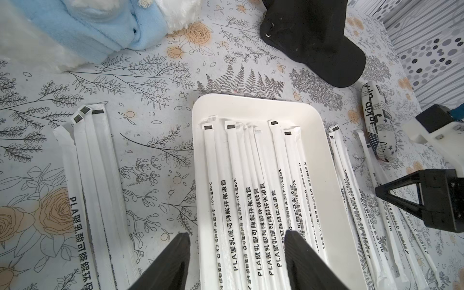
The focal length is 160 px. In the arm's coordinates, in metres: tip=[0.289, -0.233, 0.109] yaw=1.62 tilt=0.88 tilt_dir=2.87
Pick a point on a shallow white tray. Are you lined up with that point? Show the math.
Shallow white tray: pixel (257, 111)
Spot straight below the gripper: (204, 225)
Error right in the image ≈ 0.063 m
Error up in the image ≈ 0.138 m
Image right, in the arm's axes = (cos(yaw), sin(yaw)) = (cos(1.62), sin(1.62)) = (-0.049, 0.999)
Image up, in the arm's axes = (-sin(yaw), cos(yaw)) = (-0.999, -0.049)
Move = error right × image right + error up × image up = 0.063 × (-0.049, 0.999) + 0.138 × (-0.999, -0.049) = (-0.141, 0.056) m
Goal = tip + move = (0.289, -0.233) + (-0.141, 0.056) = (0.148, -0.177) m
Length of the move = √((-0.141)² + 0.056²) = 0.152 m
Lined up (within 0.02 m)? 0.152 ≥ 0.02, so no
